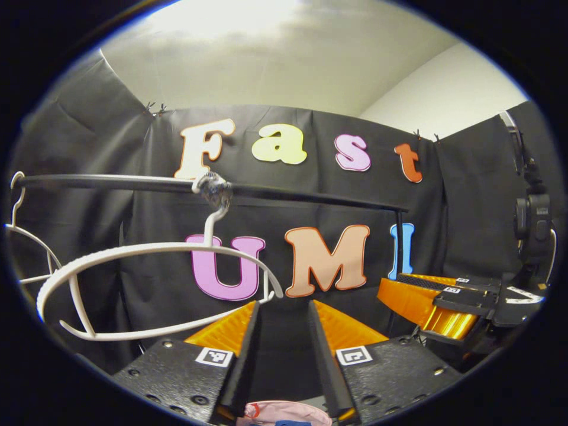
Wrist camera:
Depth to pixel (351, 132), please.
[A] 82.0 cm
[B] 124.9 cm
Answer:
A
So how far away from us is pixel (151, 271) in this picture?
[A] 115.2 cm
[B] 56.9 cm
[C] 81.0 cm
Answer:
B
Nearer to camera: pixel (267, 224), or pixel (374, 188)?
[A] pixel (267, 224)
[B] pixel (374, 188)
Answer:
A
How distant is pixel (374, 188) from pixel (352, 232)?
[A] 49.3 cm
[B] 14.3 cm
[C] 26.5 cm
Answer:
C
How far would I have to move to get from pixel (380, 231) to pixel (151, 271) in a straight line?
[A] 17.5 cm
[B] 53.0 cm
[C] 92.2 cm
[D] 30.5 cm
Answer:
C
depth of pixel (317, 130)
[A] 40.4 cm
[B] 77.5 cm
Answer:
B
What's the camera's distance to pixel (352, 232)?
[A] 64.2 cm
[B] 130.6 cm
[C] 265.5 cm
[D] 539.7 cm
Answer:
A
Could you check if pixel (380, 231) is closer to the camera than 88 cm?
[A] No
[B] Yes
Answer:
B
